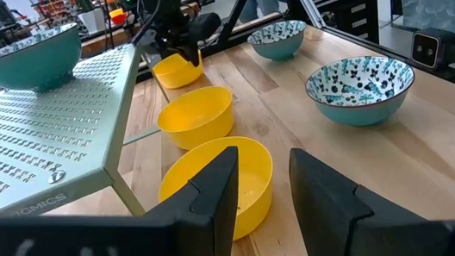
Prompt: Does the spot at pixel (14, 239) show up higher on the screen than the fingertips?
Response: no

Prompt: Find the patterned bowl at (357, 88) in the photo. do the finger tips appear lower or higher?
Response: lower

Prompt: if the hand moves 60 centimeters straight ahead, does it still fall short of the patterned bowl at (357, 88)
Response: no

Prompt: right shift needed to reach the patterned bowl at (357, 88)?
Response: yes

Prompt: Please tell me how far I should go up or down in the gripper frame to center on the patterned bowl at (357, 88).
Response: 4.5 centimeters down

